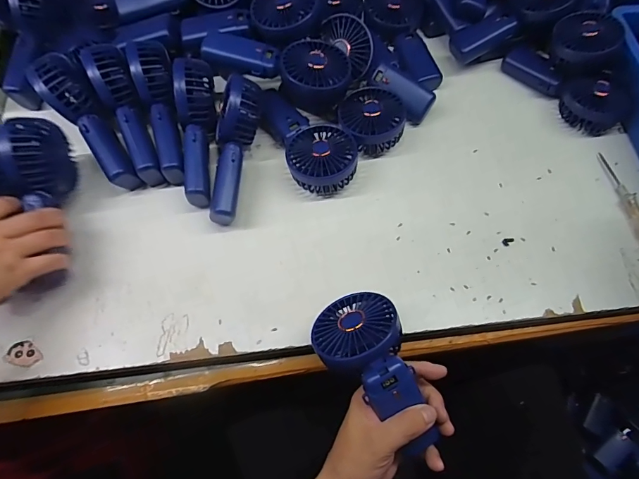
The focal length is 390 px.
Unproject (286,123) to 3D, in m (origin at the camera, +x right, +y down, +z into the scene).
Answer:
(-0.039, -0.148, 0.538)

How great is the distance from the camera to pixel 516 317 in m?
0.423

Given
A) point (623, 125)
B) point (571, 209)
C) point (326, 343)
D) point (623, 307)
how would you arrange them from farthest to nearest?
point (623, 125), point (571, 209), point (623, 307), point (326, 343)

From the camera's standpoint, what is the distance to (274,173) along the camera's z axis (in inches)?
21.07

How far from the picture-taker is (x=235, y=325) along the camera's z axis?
17.74 inches

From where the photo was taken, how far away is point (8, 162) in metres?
0.459

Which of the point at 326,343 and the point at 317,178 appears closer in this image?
the point at 326,343

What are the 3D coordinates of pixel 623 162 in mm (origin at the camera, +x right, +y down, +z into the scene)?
(423, -105, 512)

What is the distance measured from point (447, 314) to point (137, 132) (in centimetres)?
43.2

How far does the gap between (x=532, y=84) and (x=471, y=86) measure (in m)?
0.085

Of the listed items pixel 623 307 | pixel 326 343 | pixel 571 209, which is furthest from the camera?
pixel 571 209

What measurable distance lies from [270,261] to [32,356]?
0.272 metres

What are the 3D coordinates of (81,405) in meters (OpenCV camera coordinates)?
(-0.259, 0.185, 0.451)

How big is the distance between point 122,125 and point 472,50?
47.3cm

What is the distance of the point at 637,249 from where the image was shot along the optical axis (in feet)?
1.483

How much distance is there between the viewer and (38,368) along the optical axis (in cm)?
44.8

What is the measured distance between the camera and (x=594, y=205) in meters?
0.483

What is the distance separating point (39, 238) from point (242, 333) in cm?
22.7

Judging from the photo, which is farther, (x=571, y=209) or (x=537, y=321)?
(x=571, y=209)

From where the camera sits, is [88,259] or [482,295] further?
[88,259]

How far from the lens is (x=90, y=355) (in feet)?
1.472

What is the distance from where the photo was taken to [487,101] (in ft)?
1.894

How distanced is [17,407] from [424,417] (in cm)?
43.7
